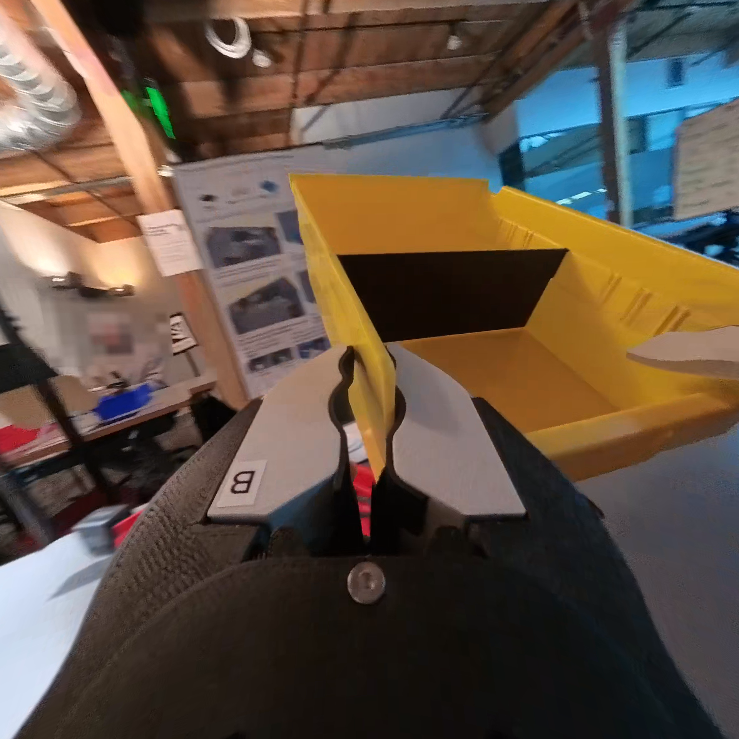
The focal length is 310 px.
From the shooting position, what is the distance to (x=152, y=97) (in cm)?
263.2

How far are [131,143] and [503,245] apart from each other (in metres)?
2.981

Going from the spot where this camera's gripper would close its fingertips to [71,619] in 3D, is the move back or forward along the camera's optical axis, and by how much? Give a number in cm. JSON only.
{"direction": "forward", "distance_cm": 24.8}

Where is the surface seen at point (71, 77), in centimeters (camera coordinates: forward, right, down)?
(252.0, -242.0, -237.6)

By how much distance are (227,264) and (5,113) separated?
3.203m

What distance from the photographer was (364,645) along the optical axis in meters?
0.043

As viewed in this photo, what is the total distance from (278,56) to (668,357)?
4580 mm

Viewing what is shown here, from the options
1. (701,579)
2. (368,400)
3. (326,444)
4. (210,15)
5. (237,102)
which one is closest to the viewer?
(326,444)

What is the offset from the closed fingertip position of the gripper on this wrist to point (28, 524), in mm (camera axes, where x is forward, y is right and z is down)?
(426, -625, 294)

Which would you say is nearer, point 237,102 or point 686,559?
point 686,559

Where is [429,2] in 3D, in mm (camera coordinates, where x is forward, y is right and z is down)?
(2710, 523, -3207)

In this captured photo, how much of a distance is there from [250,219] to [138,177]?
97.44 inches

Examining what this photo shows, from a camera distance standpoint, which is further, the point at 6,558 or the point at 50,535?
the point at 6,558

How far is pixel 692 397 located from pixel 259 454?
0.673 ft

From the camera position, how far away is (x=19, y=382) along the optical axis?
1409 mm

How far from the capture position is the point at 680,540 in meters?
0.282

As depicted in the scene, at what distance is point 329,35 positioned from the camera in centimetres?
313.8

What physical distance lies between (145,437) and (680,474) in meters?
1.958

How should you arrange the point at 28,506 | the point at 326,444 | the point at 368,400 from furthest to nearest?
the point at 28,506 → the point at 368,400 → the point at 326,444

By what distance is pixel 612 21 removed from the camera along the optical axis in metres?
3.216

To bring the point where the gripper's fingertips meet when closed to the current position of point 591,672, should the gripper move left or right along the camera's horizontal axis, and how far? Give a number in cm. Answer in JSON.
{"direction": "right", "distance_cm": 3.0}

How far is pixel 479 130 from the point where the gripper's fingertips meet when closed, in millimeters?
6444

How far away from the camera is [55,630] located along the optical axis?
383 mm

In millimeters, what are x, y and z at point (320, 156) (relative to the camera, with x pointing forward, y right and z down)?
(610, -97, -420)

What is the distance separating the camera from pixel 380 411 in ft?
0.374

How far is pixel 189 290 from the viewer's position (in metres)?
2.440

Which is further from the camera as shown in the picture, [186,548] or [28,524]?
[28,524]
